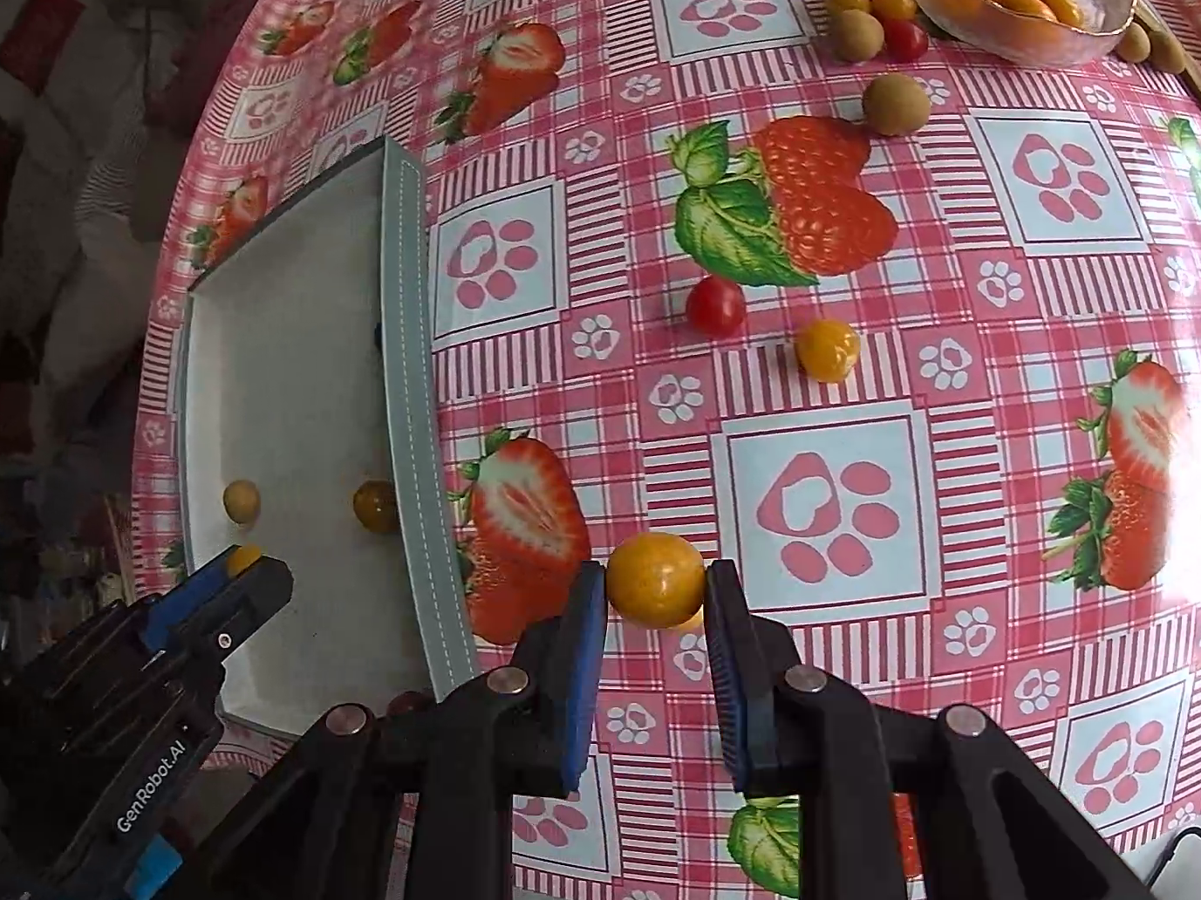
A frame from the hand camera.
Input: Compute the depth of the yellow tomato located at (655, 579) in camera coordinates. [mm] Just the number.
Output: 113
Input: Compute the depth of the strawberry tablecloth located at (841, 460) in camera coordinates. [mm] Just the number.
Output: 177
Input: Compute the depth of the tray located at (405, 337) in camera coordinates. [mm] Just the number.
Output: 207
